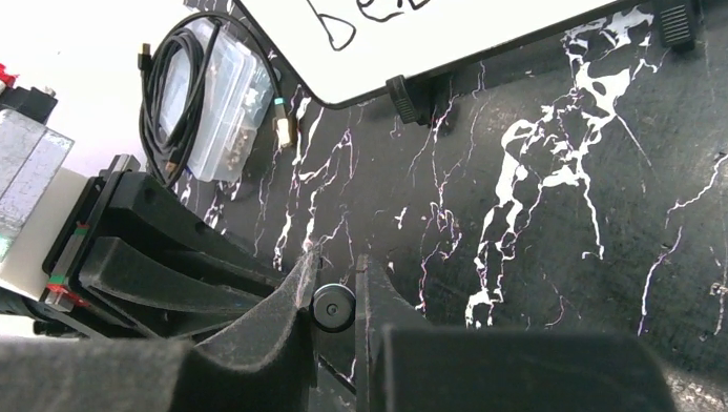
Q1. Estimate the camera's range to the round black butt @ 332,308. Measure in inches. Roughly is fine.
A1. roughly 4 in

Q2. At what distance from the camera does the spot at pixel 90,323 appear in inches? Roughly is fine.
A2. roughly 8 in

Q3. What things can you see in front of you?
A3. I can see a whiteboard, a coiled cable, a clear plastic box, another black gripper, and a round-ended object between my jaws, over a marbled surface.

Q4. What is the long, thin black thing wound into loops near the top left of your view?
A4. It is a coiled cable.

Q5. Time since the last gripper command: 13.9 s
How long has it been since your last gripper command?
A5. It has been 13.9 s since my last gripper command.

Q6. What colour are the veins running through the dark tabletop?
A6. White

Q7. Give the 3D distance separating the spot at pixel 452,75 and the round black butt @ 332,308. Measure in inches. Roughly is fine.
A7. roughly 9 in

